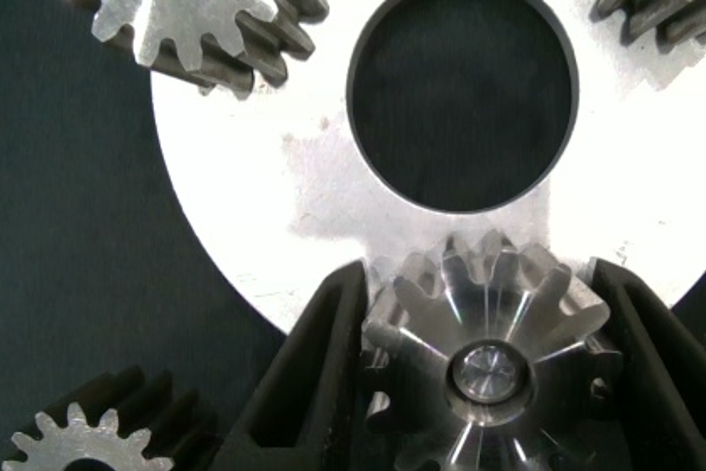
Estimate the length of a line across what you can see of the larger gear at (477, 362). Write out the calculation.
Real size: about 4.3 cm
Opposite edges: (375, 302), (576, 422)
Size in pixels = sqrt((576 - 375)^2 + (422 - 302)^2) = 234 px
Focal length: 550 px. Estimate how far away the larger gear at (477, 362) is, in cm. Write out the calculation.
Distance = focal length * real size / size in pixels = 550 * 4.3 / 234 = 10.1 cm
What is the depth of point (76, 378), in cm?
14.9
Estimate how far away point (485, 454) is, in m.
0.101
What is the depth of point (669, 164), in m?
0.117
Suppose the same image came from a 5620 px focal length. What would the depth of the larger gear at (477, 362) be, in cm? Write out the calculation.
Distance = focal length * real size / size in pixels = 5620 * 4.3 / 234 = 103.3 cm
